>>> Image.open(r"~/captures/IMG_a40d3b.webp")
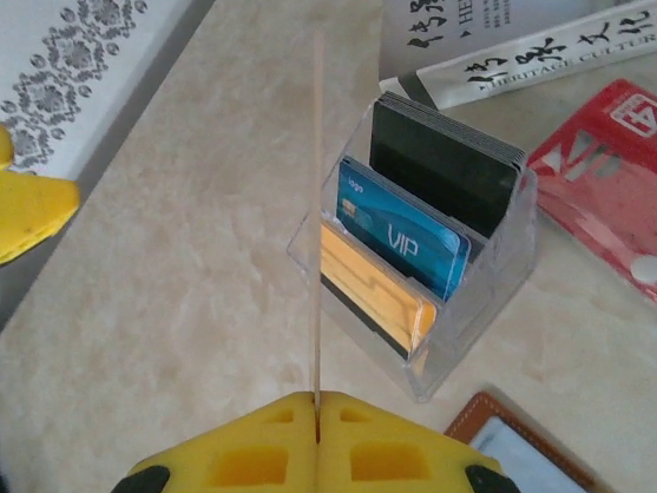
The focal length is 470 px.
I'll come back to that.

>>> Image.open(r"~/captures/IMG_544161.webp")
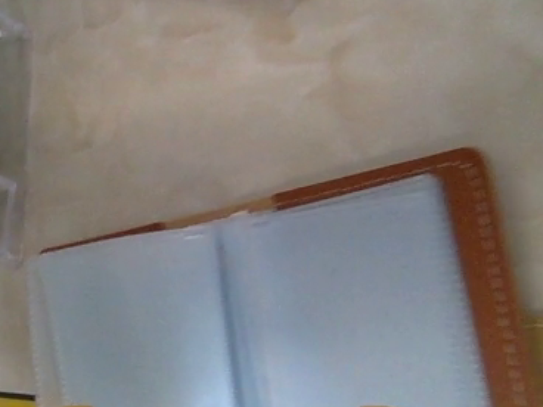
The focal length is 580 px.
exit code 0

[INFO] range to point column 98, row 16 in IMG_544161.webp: 20.8 cm
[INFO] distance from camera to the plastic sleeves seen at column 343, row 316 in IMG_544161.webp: 15.4 cm
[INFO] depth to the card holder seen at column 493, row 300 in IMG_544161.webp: 13.7 cm
